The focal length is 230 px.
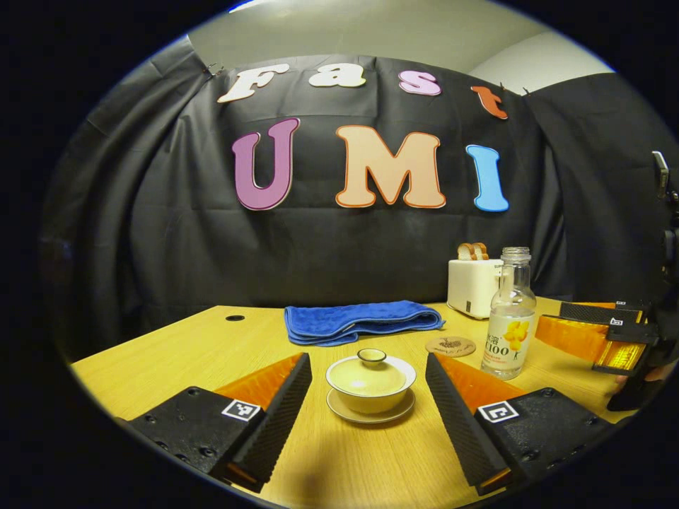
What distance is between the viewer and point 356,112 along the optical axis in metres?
0.637

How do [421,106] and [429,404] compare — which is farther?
[421,106]

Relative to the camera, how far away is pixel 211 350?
331 millimetres

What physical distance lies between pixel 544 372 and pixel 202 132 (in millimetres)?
1173

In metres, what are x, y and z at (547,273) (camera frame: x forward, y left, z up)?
(0.516, -0.683, -0.069)

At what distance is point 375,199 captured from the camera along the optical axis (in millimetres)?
640

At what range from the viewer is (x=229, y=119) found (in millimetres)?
654

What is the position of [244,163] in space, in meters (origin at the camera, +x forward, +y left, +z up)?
(0.650, 0.324, 0.337)

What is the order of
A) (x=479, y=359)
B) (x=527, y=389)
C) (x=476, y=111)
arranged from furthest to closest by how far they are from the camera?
(x=476, y=111) → (x=479, y=359) → (x=527, y=389)

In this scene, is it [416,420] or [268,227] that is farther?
[268,227]

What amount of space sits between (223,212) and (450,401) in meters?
0.772

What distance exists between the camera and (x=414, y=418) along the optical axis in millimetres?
157

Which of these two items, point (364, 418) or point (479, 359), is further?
point (479, 359)

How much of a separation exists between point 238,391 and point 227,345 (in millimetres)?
349

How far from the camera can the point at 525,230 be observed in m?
0.576

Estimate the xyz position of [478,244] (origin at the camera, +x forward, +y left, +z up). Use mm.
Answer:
(506, -357, 32)

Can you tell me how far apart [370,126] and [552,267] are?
810 mm

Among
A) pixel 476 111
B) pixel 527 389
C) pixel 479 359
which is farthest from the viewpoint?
pixel 476 111

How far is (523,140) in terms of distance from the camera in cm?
54.6

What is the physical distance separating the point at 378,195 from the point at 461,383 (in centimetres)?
62.0

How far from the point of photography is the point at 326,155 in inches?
25.00

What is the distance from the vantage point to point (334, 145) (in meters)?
0.631

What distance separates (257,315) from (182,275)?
314 mm
